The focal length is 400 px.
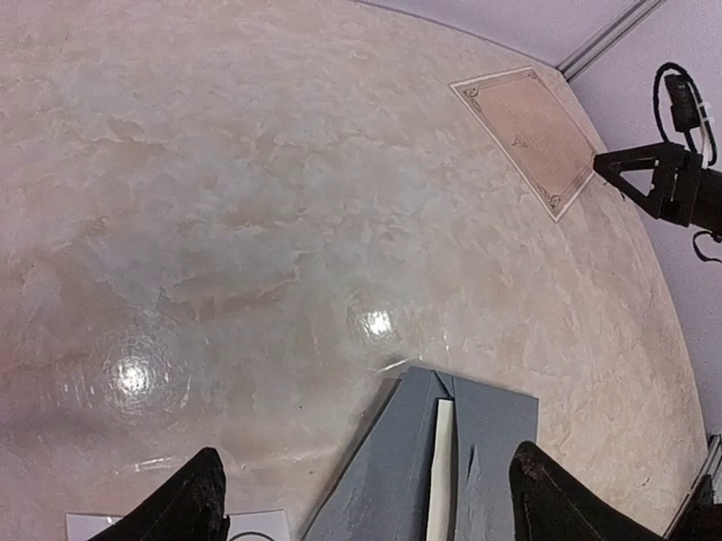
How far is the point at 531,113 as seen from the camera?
0.46 m

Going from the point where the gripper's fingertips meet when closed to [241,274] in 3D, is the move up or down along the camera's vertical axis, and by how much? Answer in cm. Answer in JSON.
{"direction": "up", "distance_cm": 4.9}

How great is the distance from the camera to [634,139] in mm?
566

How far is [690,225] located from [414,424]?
576mm

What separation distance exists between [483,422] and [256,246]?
7.42 inches

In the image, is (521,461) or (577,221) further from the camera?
(577,221)

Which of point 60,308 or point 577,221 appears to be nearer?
point 60,308

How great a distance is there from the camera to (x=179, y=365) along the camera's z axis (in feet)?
0.61

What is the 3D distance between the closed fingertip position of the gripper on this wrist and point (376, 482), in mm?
133

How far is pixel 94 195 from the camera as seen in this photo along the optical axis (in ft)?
0.64

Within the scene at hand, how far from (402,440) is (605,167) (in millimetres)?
297

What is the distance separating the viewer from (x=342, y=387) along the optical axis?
0.723ft

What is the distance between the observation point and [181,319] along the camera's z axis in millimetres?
195

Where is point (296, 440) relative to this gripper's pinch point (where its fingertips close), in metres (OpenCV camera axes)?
(-0.036, 0.039, 0.104)

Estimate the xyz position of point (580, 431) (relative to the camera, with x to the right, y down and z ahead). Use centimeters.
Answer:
(19.0, 13.9, 29.3)

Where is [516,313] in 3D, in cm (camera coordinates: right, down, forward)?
(12.4, 3.4, 30.3)

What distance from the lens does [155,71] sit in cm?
24.1

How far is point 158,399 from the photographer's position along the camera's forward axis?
6.88 inches

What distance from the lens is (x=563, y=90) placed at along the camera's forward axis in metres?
0.55

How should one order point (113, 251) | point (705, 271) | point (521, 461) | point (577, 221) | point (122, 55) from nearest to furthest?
point (521, 461), point (113, 251), point (122, 55), point (577, 221), point (705, 271)

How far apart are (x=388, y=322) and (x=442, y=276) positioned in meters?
0.06

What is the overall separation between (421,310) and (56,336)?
0.22 metres

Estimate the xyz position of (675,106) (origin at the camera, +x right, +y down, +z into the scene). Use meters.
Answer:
(0.284, -0.150, 0.262)

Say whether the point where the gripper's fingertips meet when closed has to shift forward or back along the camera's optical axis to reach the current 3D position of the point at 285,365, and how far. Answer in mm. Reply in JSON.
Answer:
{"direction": "forward", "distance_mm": 117}

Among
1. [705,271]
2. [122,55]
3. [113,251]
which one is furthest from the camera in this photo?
[705,271]

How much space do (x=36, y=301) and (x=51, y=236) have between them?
1.51 inches

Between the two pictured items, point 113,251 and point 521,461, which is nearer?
point 521,461
